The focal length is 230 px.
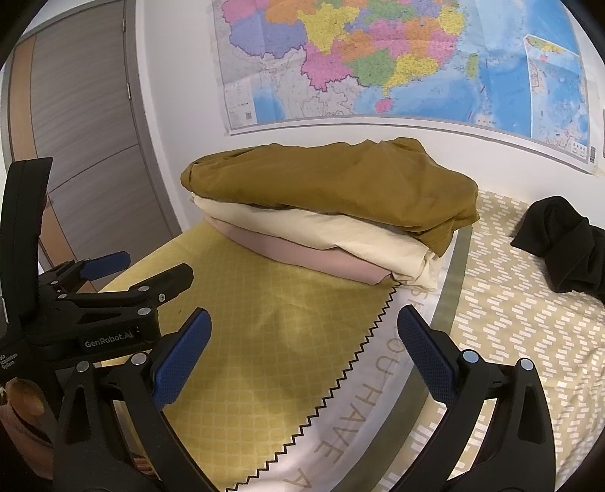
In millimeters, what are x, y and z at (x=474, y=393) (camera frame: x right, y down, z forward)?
(52, 44, 45)

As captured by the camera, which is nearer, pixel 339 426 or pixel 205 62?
pixel 339 426

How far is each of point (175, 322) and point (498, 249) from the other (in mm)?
425

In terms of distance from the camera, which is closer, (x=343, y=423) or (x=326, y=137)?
(x=343, y=423)

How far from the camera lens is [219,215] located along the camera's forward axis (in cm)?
37.3

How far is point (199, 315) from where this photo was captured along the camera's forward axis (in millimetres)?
92

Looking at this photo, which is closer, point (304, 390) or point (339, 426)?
point (339, 426)

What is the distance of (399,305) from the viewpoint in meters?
0.221

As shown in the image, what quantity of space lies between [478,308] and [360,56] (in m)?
0.451

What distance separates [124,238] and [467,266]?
57.22 inches

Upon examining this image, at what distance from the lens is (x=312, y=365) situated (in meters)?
0.184

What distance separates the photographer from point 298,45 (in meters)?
0.372

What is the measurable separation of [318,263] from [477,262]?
21.2 centimetres

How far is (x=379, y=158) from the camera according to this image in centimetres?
24.7

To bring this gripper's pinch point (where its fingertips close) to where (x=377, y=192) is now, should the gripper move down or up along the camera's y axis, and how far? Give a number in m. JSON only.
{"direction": "up", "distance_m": 0.090}

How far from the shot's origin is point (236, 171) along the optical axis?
32.3 cm

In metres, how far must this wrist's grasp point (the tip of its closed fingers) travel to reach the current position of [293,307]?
0.118

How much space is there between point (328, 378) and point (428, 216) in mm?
172

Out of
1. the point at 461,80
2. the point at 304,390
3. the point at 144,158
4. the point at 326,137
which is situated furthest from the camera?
the point at 144,158

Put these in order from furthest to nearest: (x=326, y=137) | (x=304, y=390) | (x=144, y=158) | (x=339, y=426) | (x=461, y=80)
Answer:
1. (x=144, y=158)
2. (x=326, y=137)
3. (x=461, y=80)
4. (x=304, y=390)
5. (x=339, y=426)

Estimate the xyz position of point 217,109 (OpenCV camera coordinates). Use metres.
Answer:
(-0.284, -0.455, 0.642)

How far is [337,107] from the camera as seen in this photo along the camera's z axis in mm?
419

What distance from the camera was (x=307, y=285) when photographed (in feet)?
0.879

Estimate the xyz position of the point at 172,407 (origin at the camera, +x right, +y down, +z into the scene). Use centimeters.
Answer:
(-11.5, 14.2, 14.4)

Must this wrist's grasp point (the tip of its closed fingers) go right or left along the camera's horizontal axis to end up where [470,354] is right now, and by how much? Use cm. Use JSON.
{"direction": "right", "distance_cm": 6.0}

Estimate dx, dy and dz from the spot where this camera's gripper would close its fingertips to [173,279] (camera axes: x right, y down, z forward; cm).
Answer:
(-7.5, -1.8, -1.1)

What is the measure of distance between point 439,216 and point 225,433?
0.879ft
